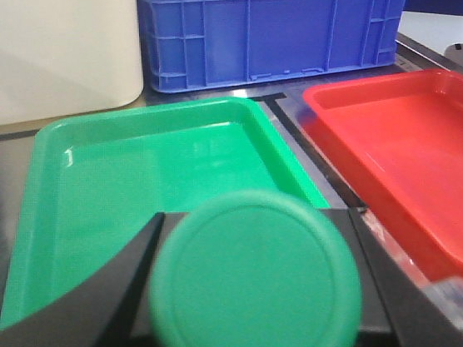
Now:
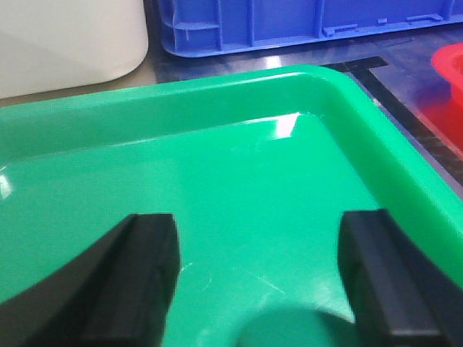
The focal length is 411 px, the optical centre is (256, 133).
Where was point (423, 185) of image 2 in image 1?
[278, 149]
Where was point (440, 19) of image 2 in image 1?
[322, 70]
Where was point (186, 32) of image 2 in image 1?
[166, 78]
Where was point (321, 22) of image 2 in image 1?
[248, 72]
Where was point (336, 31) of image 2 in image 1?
[257, 77]
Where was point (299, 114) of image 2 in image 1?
[228, 122]
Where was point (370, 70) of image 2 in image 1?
[276, 100]
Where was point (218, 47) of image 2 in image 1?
[185, 87]
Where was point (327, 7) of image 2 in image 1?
[251, 64]
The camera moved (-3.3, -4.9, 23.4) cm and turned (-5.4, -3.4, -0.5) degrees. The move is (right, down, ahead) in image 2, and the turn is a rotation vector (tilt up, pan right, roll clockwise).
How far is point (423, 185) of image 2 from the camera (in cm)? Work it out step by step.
Match in image 1: (278, 149)
Lens distortion: small
With the camera's turn undone = (278, 149) rotated by (5.4, 3.4, 0.5) degrees = (303, 111)
Disparity in x = 303 − 423 = -120 px
Pixels from centre = 303 − 256 = 47 px
Depth = (focal length × move right − pixels from centre × move ahead) / disparity = (411 × (-3.3) − 47 × 23.4) / (-120) = (-1356.3 − 1099.8) / (-120) = -2456.1 / (-120) = 20.5 cm
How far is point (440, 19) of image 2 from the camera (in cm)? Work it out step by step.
Match in image 1: (322, 70)
Lens distortion: small
With the camera's turn undone = (322, 70) rotated by (5.4, 3.4, 0.5) degrees = (350, 29)
Disparity in x = 350 − 440 = -90 px
Pixels from centre = 350 − 256 = 94 px
Depth = (focal length × move right − pixels from centre × move ahead) / disparity = (411 × (-3.3) − 94 × 23.4) / (-90) = (-1356.3 − 2199.6) / (-90) = -3555.9 / (-90) = 39.5 cm
